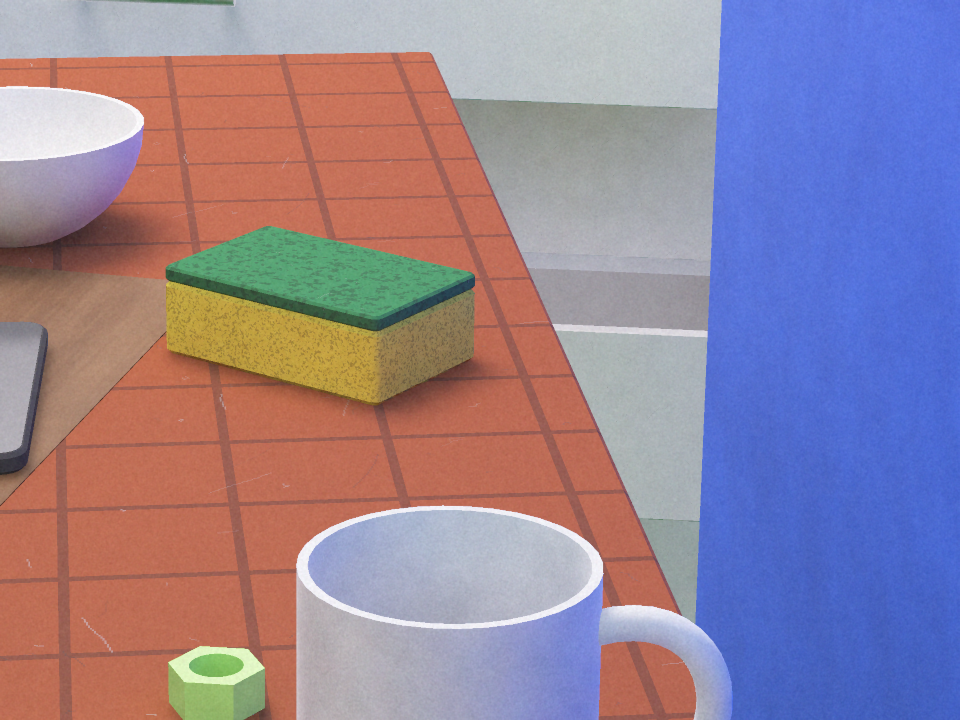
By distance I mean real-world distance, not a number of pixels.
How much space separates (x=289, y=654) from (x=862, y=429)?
505mm

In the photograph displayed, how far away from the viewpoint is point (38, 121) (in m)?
1.473

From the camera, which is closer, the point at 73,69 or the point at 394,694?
the point at 394,694

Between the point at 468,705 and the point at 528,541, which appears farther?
the point at 528,541

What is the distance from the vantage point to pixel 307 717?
2.922 ft

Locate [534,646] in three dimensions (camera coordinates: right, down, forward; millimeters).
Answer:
(14, 76, 864)

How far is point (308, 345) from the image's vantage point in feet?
4.089

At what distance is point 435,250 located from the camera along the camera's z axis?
4.654 ft

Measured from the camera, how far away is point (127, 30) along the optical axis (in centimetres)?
224.1

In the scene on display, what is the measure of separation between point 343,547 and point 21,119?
60.1 cm

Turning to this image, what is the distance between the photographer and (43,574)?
3.562 feet

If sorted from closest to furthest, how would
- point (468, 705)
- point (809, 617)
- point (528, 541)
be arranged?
point (468, 705), point (528, 541), point (809, 617)

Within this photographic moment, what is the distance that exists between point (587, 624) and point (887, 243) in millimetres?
575

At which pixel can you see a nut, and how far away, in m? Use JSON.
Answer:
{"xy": [216, 684], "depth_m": 0.978}

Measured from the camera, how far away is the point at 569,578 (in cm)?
91.7

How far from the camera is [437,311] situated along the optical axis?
1.257 metres

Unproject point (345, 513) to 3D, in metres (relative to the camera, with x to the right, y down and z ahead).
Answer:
(-0.047, 0.053, 1.139)

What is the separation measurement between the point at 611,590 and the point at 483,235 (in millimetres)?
384
